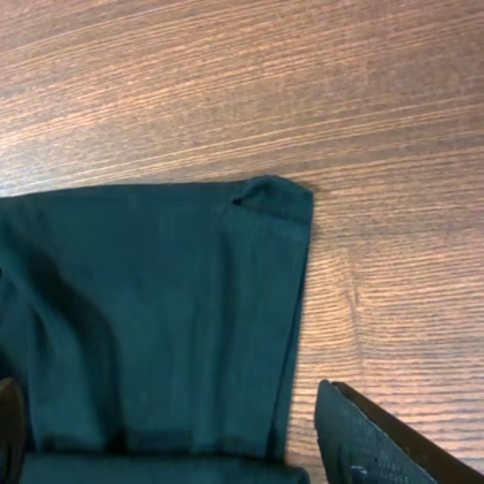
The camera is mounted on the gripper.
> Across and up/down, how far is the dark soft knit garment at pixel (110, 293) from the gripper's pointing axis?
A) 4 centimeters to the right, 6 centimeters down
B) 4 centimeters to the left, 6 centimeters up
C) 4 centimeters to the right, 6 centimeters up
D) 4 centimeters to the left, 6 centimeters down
D
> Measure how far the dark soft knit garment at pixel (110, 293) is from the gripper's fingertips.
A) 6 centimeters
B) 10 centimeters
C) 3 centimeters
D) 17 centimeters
D
